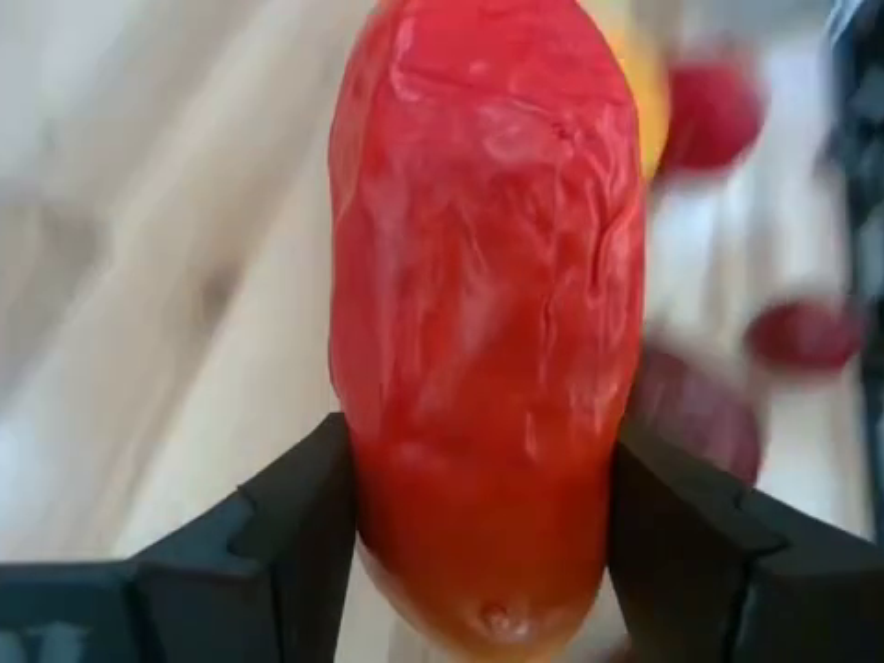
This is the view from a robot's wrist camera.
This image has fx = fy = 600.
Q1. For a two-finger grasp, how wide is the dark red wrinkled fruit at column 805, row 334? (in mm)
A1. 34 mm wide.

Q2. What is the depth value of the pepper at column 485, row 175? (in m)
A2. Its depth is about 0.081 m.

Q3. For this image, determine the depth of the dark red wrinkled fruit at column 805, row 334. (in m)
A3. I'd say 0.274 m.

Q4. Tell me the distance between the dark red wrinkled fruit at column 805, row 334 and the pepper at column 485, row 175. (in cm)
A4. Close to 25.7 cm.

